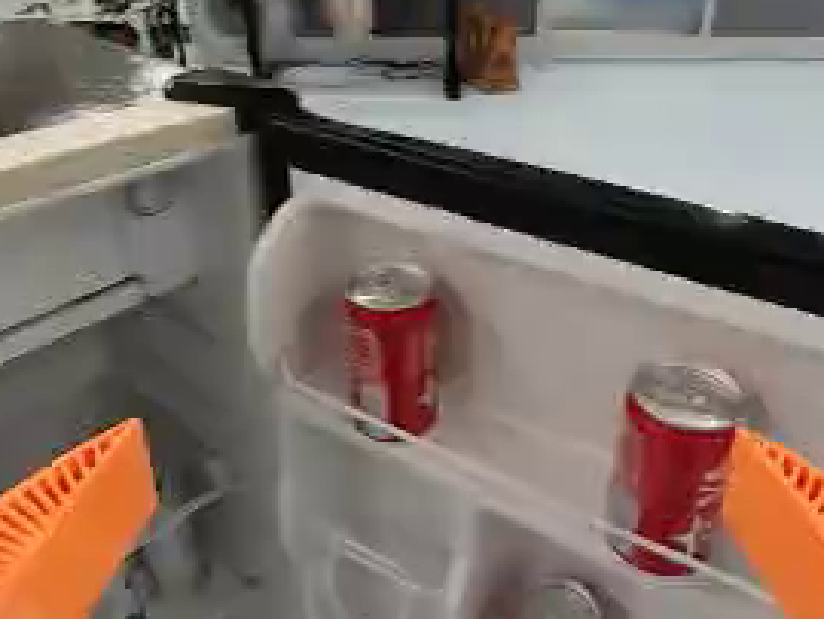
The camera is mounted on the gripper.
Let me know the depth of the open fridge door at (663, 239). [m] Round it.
Approximately 0.36 m.

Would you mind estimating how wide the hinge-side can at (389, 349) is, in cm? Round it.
Approximately 5 cm.

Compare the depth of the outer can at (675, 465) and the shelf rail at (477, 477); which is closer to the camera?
The outer can.

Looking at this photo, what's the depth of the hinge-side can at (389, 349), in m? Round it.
Approximately 0.42 m.

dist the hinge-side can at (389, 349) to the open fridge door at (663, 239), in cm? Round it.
Approximately 17 cm.

